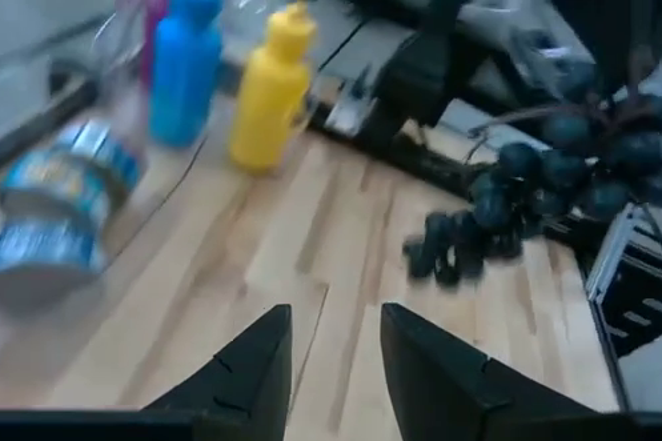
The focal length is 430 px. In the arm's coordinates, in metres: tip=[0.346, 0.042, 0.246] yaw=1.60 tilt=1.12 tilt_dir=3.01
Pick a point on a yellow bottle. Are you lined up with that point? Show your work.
Yellow bottle: at (277, 73)
Spot straight below the gripper: below the picture
Error right in the picture ≈ 0.005 m
Error up in the picture ≈ 0.394 m
Picture right, in the arm's axes = (cos(yaw), sin(yaw)) = (cos(1.60), sin(1.60)) = (-0.029, 1.000)
Picture up, in the arm's axes = (-sin(yaw), cos(yaw)) = (-1.000, -0.029)
Move = error right × picture right + error up × picture up = 0.005 × (-0.029, 1.000) + 0.394 × (-1.000, -0.029) = (-0.394, -0.006) m
Goal = tip + move = (0.346, 0.042) + (-0.394, -0.006) = (-0.048, 0.036) m
Length of the move = √((-0.394)² + (-0.006)²) = 0.394 m
Lined up (within 0.02 m)? 0.394 ≥ 0.02, so no
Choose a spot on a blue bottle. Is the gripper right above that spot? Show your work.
Blue bottle: at (188, 40)
Spot straight below the gripper: below the picture
Error right in the picture ≈ -0.093 m
Error up in the picture ≈ 0.403 m
Picture right, in the arm's axes = (cos(yaw), sin(yaw)) = (cos(1.60), sin(1.60)) = (-0.029, 1.000)
Picture up, in the arm's axes = (-sin(yaw), cos(yaw)) = (-1.000, -0.029)
Move = error right × picture right + error up × picture up = -0.093 × (-0.029, 1.000) + 0.403 × (-1.000, -0.029) = (-0.400, -0.105) m
Goal = tip + move = (0.346, 0.042) + (-0.400, -0.105) = (-0.054, -0.063) m
Length of the move = √((-0.400)² + (-0.105)²) = 0.414 m
Lined up (within 0.02 m)? 0.414 ≥ 0.02, so no
